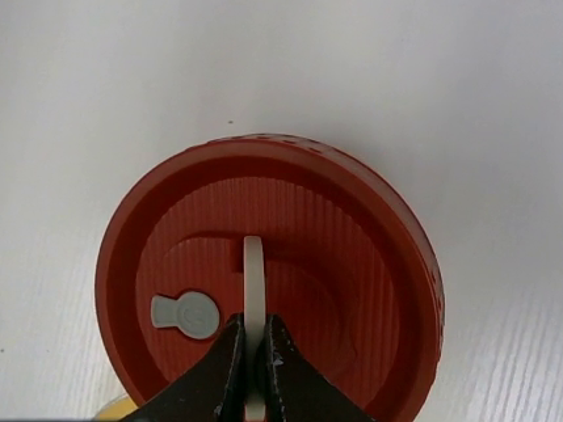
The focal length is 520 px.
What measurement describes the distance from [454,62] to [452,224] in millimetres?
82

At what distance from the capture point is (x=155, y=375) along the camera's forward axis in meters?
0.169

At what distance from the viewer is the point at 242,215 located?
156mm

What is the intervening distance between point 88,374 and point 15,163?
13.8 cm

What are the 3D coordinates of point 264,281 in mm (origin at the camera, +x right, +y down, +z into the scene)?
(-5, 19, 141)

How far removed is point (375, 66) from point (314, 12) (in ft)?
0.147

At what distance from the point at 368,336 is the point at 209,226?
0.193 ft

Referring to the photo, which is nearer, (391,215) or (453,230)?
(391,215)

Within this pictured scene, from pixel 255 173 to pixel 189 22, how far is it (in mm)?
177

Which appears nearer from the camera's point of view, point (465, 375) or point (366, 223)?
point (366, 223)

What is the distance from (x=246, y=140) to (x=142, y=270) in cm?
5.5

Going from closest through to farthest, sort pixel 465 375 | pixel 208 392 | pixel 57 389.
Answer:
1. pixel 208 392
2. pixel 465 375
3. pixel 57 389

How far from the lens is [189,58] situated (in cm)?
29.6

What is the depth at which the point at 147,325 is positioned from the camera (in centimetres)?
16.8

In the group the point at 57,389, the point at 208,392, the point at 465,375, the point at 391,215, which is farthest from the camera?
the point at 57,389

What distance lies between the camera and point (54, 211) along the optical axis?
309mm

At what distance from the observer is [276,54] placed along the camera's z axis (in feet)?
0.939

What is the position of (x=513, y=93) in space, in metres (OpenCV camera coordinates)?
(0.115, -0.058, 0.262)

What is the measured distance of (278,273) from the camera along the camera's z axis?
0.154 metres

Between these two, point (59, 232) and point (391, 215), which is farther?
point (59, 232)

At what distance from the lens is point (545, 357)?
252mm

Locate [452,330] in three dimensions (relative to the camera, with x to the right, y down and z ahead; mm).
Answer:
(87, 62, 261)

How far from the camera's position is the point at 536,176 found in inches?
10.15
